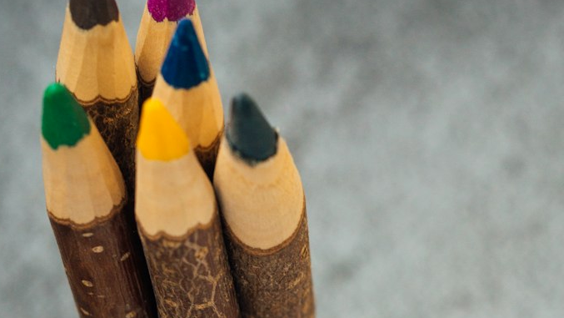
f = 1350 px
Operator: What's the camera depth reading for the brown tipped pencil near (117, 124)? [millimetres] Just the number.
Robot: 205
